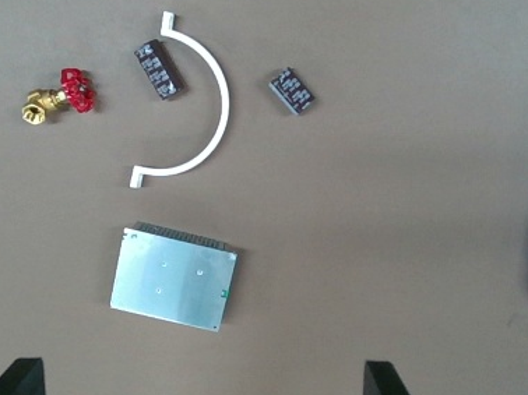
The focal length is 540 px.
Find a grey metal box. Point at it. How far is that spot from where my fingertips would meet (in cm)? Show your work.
Where the fingertips would meet: at (203, 390), depth: about 16.4 cm
Grey metal box: at (172, 274), depth: about 61.7 cm
Forward = object depth - fingertip depth = 61.7 - 16.4 = 45.3 cm
Right of the fingertips: about -6.4 cm
Down from the fingertips: about 3.8 cm
Total distance = sqrt(forward^2 + right^2 + down^2) = sqrt(45.3^2 + (-6.4)^2 + 3.8^2) = 45.9 cm
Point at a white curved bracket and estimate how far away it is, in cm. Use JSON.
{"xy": [166, 32], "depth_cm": 58.5}
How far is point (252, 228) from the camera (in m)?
0.642
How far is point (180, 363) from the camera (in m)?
0.676
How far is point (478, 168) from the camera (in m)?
0.623
